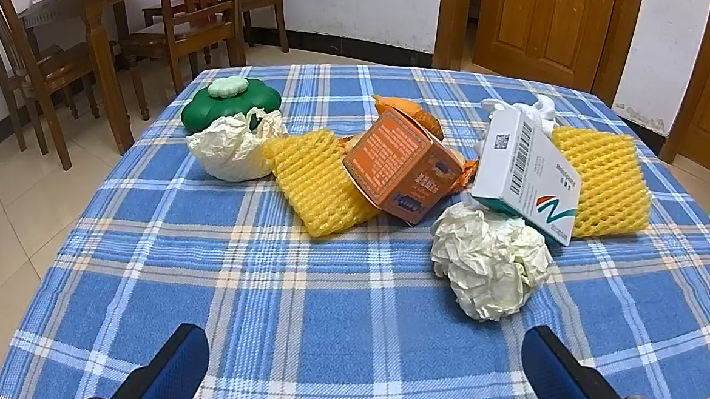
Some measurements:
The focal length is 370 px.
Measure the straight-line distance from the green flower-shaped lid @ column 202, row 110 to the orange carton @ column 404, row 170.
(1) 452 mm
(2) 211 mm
(2) 211 mm
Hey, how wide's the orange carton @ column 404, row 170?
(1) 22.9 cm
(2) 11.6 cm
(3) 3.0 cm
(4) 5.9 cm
(4) 5.9 cm
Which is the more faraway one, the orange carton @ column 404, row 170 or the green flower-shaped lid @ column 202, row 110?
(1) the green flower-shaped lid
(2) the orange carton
(1) the green flower-shaped lid
